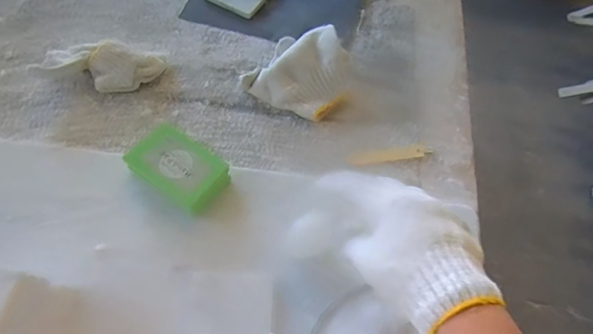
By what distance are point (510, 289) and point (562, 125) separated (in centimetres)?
58.8

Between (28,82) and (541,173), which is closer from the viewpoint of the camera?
(28,82)

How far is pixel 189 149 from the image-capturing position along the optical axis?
0.454 m

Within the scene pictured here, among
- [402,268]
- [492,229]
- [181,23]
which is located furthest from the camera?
[492,229]

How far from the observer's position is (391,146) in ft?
1.668

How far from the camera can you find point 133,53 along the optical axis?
1.695 ft

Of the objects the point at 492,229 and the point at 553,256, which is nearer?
the point at 553,256

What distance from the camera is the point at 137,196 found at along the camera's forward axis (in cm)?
45.9

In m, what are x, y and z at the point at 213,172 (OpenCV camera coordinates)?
(-0.083, 0.005, 0.439)

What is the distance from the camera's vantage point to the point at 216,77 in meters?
0.546

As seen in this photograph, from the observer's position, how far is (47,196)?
455 millimetres

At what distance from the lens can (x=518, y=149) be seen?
4.976ft

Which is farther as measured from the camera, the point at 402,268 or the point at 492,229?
the point at 492,229

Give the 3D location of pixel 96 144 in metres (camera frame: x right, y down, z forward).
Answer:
(-0.225, -0.026, 0.496)

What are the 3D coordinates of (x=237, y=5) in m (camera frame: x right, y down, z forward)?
(-0.079, -0.218, 0.593)

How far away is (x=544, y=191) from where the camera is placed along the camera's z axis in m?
1.463

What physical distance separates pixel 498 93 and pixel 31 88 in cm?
146.7

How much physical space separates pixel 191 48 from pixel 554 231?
1.352 m

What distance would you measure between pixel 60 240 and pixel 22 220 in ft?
0.159

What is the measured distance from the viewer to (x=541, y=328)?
1295 millimetres

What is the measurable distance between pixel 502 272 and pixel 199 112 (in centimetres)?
141.1

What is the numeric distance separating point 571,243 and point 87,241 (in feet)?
4.726

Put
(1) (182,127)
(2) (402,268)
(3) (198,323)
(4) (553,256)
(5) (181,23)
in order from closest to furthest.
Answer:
(2) (402,268) → (3) (198,323) → (1) (182,127) → (5) (181,23) → (4) (553,256)
